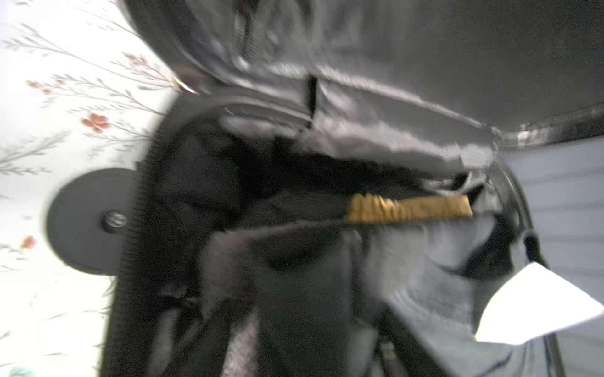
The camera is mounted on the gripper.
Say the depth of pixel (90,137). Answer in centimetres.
It's roughly 15.3 centimetres from the lens.
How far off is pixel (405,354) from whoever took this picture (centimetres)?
Around 6.6 centimetres.
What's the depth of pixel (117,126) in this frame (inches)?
Its depth is about 6.4 inches.
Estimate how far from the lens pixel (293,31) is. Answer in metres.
0.101 metres.
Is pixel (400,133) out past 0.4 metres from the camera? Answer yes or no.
no
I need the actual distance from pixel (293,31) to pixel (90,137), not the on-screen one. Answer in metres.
Approximately 0.162 metres.
